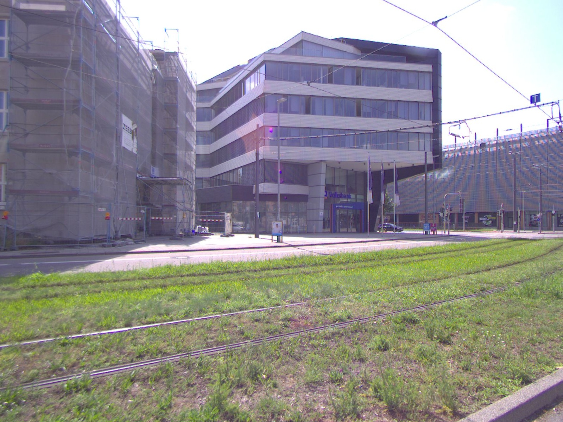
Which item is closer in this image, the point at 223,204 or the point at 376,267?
the point at 376,267

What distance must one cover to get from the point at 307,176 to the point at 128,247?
98.0 feet

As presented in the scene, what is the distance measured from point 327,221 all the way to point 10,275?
127ft

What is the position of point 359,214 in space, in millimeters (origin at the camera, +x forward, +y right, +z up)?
(45566, 10413, -479)

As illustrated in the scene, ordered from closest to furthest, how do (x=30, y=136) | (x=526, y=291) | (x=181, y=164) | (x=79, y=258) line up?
(x=526, y=291) → (x=79, y=258) → (x=30, y=136) → (x=181, y=164)

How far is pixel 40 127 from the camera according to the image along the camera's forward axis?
1757cm

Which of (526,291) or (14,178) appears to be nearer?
(526,291)

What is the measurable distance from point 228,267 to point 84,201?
13.9 m

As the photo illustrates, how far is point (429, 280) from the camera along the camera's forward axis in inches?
318

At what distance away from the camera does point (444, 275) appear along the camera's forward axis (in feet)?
28.8

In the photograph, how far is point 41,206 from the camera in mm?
17401

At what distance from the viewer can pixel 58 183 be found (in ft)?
57.6

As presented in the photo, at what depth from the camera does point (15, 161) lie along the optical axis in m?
16.4

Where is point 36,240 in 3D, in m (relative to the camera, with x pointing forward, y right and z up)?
(15.49, -10.76, -1.22)

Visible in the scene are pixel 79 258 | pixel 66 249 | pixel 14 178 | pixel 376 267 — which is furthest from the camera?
pixel 14 178

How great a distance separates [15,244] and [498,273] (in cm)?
1778

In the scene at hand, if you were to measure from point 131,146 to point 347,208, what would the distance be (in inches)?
1413

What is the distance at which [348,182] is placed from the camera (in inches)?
2056

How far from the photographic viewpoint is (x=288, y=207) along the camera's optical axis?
4316 centimetres

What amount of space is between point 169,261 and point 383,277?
24.3 ft

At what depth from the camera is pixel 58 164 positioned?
691 inches

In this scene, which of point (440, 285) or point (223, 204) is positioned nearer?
point (440, 285)

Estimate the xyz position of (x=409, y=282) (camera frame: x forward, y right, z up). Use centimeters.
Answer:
(770, 289, -154)
